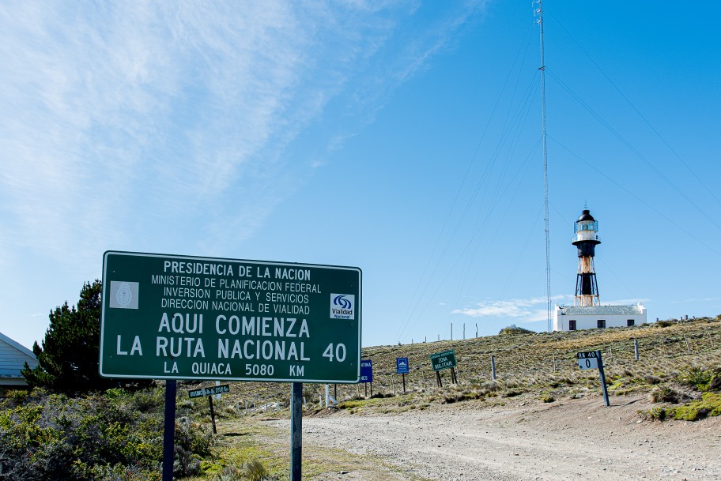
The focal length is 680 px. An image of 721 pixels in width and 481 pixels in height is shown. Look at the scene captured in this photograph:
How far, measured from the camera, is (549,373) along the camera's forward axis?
31120 millimetres

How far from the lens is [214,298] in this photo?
800 cm

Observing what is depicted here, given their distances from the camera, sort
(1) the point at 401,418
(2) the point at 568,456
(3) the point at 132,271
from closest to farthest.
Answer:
(3) the point at 132,271
(2) the point at 568,456
(1) the point at 401,418

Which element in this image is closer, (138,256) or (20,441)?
(138,256)

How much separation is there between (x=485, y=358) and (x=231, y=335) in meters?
42.9

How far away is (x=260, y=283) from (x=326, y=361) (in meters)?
1.25

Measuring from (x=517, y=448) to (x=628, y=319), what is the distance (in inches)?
2288

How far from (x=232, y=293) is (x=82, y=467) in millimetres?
4559

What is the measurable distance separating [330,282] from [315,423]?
16.3 metres

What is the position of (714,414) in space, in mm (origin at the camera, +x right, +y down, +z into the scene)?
(7172, 3542, 13779)

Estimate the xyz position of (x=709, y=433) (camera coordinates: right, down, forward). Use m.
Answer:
(6.62, 3.67, 12.87)

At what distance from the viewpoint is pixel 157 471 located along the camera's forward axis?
10.4 m

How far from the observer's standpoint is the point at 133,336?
7675 millimetres

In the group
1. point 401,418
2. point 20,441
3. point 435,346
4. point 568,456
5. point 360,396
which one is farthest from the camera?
point 435,346

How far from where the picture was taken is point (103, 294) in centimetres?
778

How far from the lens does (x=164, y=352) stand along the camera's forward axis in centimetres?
771

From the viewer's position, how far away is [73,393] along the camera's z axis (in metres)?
25.6

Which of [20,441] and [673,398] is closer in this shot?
[20,441]

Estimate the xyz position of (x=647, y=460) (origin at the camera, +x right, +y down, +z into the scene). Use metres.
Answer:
(4.85, 3.74, 11.45)

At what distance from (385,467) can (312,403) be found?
22.2 metres

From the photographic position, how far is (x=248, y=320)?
8.05 m

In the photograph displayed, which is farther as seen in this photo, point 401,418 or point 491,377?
point 491,377

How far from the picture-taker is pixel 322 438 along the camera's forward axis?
17.2 meters
